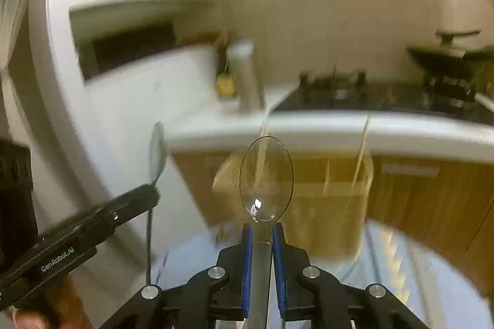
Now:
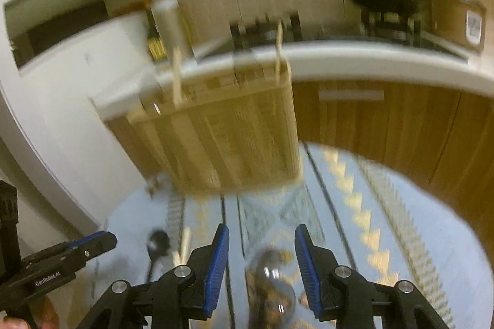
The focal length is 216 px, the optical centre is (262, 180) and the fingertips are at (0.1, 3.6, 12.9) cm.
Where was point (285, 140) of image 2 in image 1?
[354, 230]
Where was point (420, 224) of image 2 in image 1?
[447, 305]
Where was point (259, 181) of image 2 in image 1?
[324, 253]
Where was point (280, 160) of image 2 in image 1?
[346, 241]
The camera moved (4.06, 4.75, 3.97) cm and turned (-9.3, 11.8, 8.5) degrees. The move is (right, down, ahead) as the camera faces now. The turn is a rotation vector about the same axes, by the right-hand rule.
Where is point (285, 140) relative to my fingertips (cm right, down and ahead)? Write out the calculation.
In image 1: (354, 230)
Lens distortion: too large to triangulate
Estimated depth ≈ 22.9 cm
Right of the camera = (x − centre x) × depth ÷ focal length = (285 − 262) × 22.9 ÷ 216 = 2.4 cm
Down from the camera = (y − centre y) × depth ÷ focal length = (140 − 180) × 22.9 ÷ 216 = -4.2 cm
From the fingertips = (right, down, depth) − fingertips = (2.4, -4.2, 22.9) − (0.1, 3.6, 12.9) = (2.3, -7.8, 10.0) cm
Between the fingers? no
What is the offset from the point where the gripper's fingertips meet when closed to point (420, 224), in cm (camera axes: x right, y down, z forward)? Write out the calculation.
In image 1: (447, 305)
Lens distortion: too large to triangulate
Estimated depth ≈ 20.1 cm
Right of the camera ≈ 18.6 cm
Down from the camera ≈ 5.2 cm
From the fingertips = (right, down, depth) − fingertips = (18.6, 5.2, 20.1) − (0.1, 3.6, 12.9) = (18.5, 1.6, 7.2) cm
Between the fingers? no
